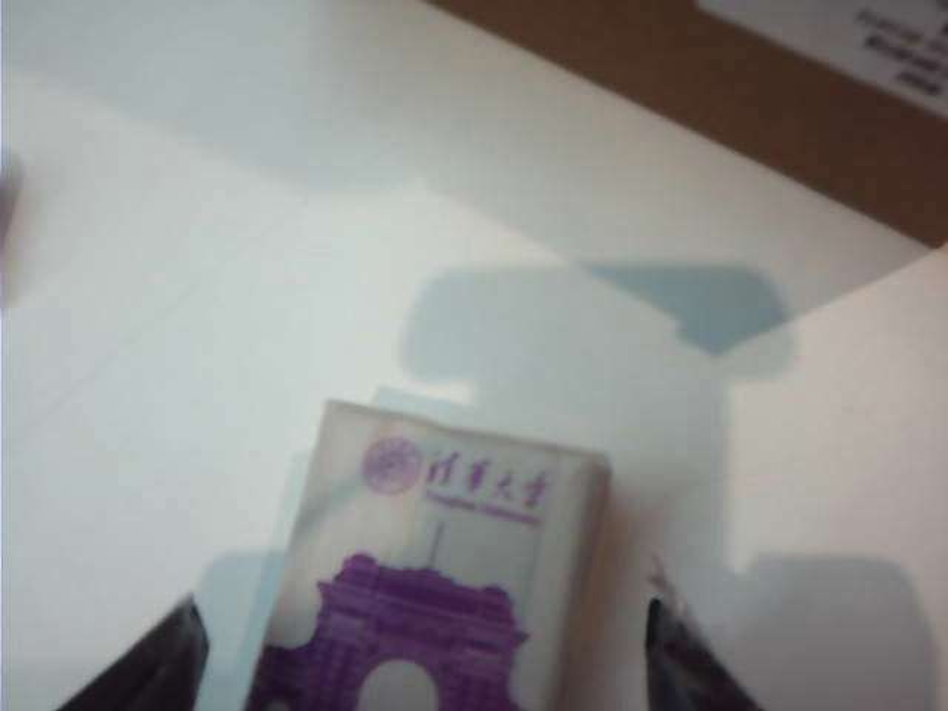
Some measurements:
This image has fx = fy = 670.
<question>Please estimate the fingertips' distance from the pack at pixel <445, 579>.</question>
<answer>1.4 centimetres.</answer>
